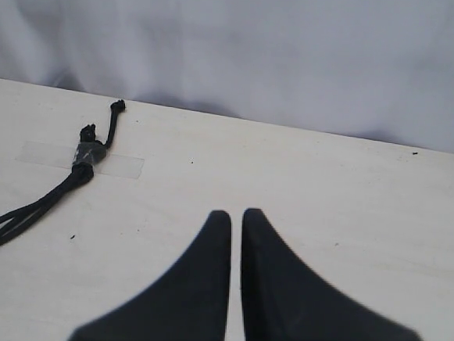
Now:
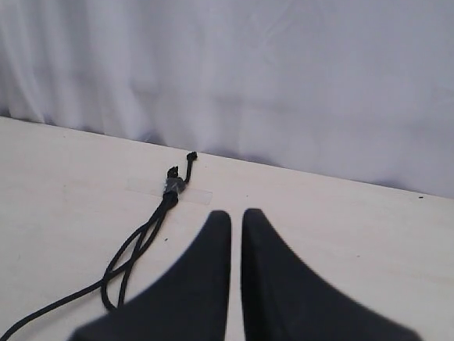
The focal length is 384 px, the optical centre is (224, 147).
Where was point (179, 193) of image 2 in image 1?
[94, 164]
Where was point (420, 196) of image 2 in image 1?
[414, 152]
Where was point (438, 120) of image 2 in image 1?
[450, 54]
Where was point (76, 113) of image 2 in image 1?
out of view
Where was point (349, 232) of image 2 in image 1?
[325, 209]
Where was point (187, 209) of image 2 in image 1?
[105, 187]
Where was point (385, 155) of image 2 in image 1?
[373, 101]
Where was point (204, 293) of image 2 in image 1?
on the gripper
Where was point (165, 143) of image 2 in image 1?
[82, 87]
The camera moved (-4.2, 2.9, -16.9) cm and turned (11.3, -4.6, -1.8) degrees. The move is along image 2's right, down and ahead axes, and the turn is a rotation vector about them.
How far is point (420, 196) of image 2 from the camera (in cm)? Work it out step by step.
Match in image 1: (414, 152)
Lens distortion: small
Without the rotation = (414, 152) rotated by (-11.3, 4.6, 1.8) degrees = (458, 238)
Disparity in y = 238 - 196 = 42 px
Pixels from centre = 238 - 147 = 91 px
Depth = (focal length × move down - pixels from centre × move ahead) / disparity = (384 × 2.9 - 91 × (-16.9)) / 42 = (1113.6 - (-1537.9)) / 42 = 2651.5 / 42 = 63.1 cm
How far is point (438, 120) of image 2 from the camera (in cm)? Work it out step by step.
Match in image 1: (450, 54)
Lens distortion: small
Without the rotation = (450, 54) rotated by (-11.3, 4.6, 1.8) degrees = (489, 136)
Disparity in x = 489 - 438 = 51 px
Pixels from centre = 489 - 224 = 265 px
Depth = (focal length × move right - pixels from centre × move ahead) / disparity = (384 × (-4.2) - 265 × (-16.9)) / 51 = (-1612.8 - (-4478.5)) / 51 = 2865.7 / 51 = 56.2 cm
